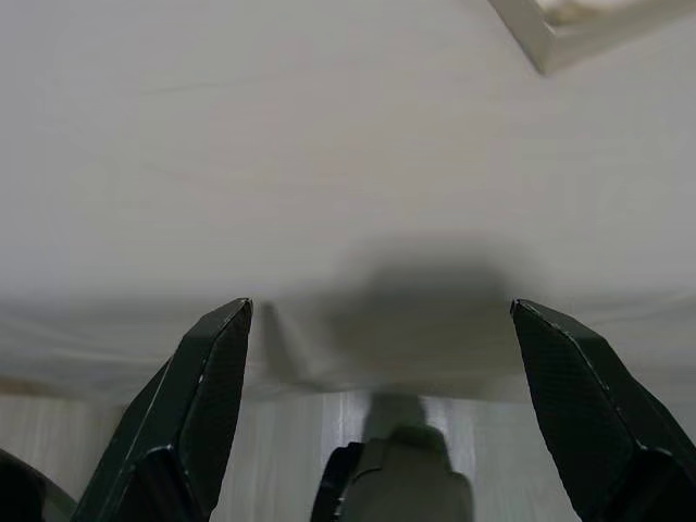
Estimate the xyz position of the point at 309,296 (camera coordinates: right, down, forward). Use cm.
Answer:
(-1.0, 1.1, 11.8)

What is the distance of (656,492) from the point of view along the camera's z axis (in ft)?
0.21

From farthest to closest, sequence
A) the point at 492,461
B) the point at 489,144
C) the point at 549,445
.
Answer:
the point at 492,461 > the point at 489,144 > the point at 549,445

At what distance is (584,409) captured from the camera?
0.08 m

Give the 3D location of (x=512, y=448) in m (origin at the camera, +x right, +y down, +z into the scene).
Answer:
(0.195, 0.227, 0.515)

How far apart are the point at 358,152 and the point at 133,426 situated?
3.37 inches

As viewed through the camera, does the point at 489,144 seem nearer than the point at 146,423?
No

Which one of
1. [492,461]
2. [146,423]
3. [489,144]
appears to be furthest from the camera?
[492,461]

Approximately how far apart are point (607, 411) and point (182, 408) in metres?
0.07

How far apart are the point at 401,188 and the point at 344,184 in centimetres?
1.5

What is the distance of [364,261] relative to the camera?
0.11 meters

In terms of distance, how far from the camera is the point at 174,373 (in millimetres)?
77

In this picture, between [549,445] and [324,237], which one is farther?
[324,237]

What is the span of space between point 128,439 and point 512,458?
542 mm

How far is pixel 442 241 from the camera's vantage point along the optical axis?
110 mm

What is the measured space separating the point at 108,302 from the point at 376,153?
0.301 feet

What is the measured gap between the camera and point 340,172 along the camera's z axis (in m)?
0.12

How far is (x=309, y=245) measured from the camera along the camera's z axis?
0.371ft

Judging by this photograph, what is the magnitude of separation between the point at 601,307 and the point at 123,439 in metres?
0.11

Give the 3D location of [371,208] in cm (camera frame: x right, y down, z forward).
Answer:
(0.6, -1.2, 11.0)

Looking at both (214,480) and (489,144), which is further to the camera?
(489,144)

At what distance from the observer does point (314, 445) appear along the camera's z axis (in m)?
0.56

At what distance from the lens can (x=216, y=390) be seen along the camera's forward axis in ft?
0.26
